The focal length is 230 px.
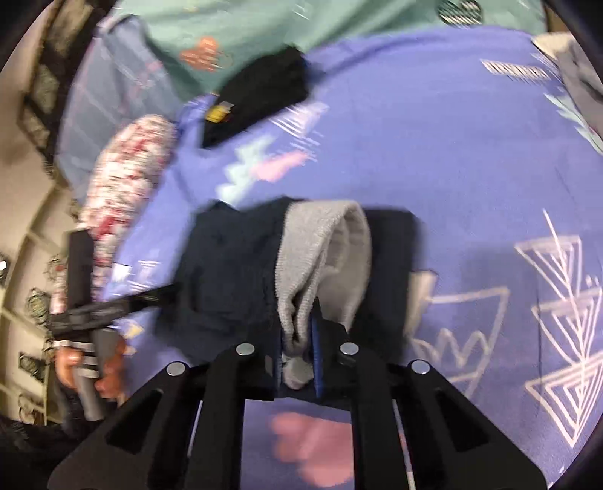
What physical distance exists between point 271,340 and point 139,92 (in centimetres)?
101.3

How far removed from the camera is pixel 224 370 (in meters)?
0.066

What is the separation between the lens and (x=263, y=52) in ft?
1.595

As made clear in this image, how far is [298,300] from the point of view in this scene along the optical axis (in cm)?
11.4

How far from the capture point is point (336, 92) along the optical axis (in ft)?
1.178

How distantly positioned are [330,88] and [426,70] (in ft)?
0.628

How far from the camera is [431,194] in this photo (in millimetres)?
191

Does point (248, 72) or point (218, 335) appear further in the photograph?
point (248, 72)

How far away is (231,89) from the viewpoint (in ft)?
1.409

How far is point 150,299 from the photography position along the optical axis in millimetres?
184

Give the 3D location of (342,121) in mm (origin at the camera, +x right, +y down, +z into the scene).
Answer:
(67, -192, 316)

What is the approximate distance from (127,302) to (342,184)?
25.1 cm

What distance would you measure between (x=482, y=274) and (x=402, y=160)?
6.04 inches

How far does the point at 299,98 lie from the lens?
370mm

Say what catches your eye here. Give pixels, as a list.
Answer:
- grey inner waistband (323, 256)
- pants (234, 271)

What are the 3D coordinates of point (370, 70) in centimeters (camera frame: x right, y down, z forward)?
(13.9, -34.3, 33.9)

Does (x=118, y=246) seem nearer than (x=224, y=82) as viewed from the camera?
Yes

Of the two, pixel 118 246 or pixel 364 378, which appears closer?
pixel 364 378
